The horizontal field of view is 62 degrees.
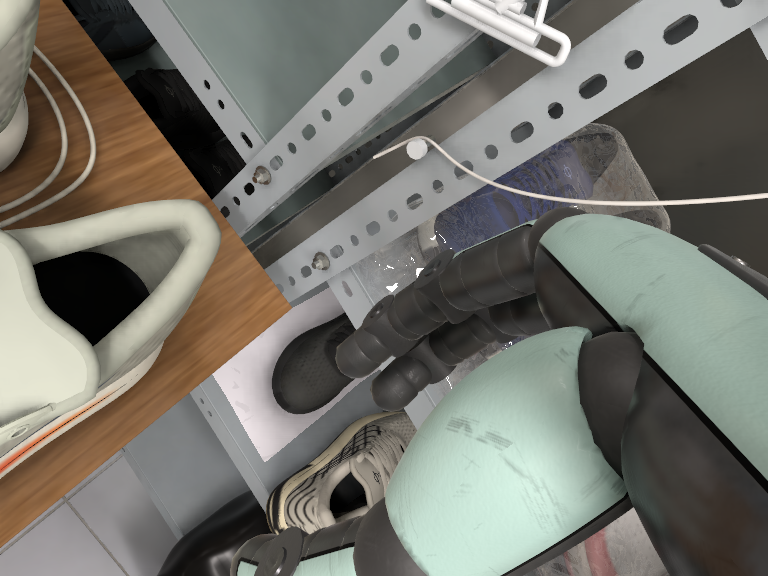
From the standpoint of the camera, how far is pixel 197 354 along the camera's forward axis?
0.409m

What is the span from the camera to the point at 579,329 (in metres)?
0.083

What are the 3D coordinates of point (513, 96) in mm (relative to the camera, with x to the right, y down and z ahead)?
(76, -112, 372)

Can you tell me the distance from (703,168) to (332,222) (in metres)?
0.494

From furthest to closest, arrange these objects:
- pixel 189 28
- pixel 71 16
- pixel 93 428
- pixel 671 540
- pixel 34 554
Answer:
pixel 34 554 → pixel 189 28 → pixel 71 16 → pixel 93 428 → pixel 671 540

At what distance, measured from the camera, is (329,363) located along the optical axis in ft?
2.747

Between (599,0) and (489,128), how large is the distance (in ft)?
1.464

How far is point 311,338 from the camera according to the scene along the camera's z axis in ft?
2.807

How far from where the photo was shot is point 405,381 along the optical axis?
171mm

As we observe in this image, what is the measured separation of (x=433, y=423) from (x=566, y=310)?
26 millimetres

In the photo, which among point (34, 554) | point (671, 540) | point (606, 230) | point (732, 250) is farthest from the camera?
point (34, 554)

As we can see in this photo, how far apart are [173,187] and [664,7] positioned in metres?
0.316

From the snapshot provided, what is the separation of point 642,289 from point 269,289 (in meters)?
0.394

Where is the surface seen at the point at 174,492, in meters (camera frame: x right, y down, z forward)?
(-0.357, 0.348, 1.080)

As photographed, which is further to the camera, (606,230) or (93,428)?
(93,428)

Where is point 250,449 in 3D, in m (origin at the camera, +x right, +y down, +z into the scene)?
(-0.169, 0.205, 0.805)

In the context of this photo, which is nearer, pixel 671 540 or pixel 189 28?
pixel 671 540

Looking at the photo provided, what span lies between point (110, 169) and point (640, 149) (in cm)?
62.6

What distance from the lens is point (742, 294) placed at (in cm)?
7.4

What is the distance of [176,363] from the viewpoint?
0.399 metres

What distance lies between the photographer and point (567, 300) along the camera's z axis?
9.4 cm

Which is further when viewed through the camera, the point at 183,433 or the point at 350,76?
the point at 183,433

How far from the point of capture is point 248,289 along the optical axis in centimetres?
44.7
